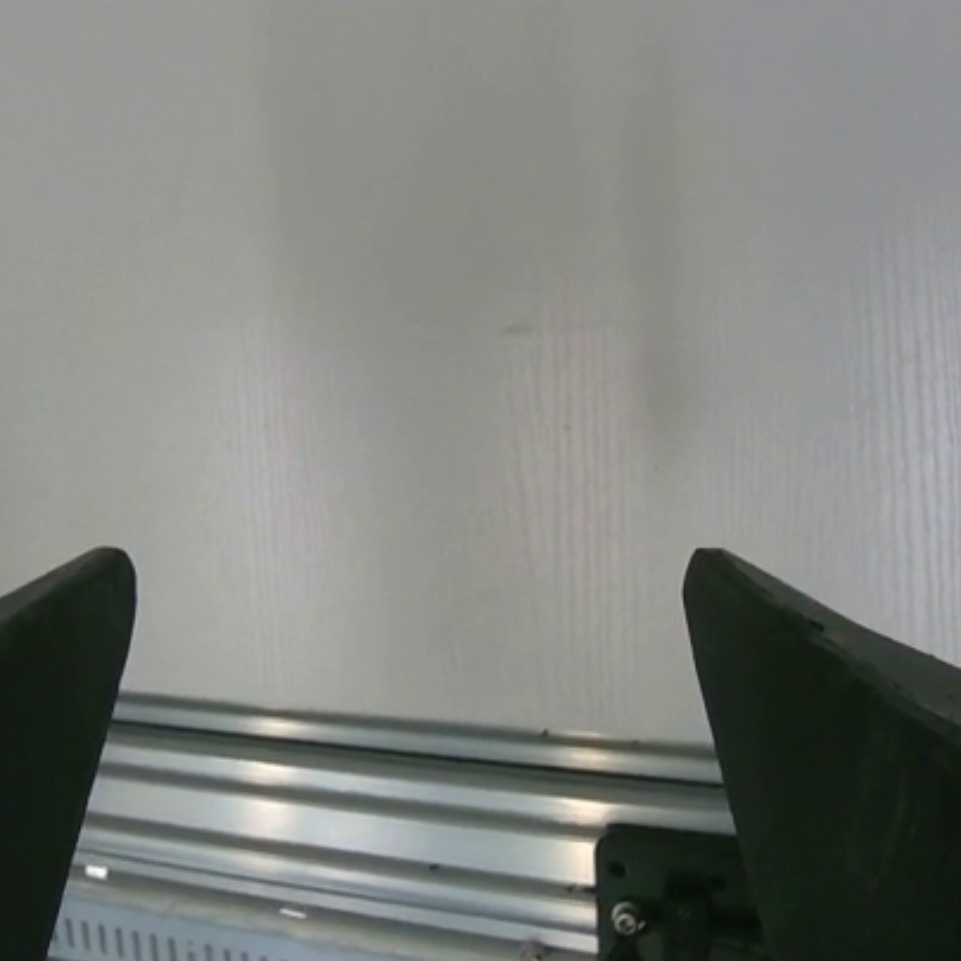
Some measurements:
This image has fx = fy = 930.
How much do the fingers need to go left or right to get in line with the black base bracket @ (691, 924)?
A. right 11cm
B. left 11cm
A. right 11cm

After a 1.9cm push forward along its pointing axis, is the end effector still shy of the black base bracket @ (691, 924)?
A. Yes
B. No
B. No

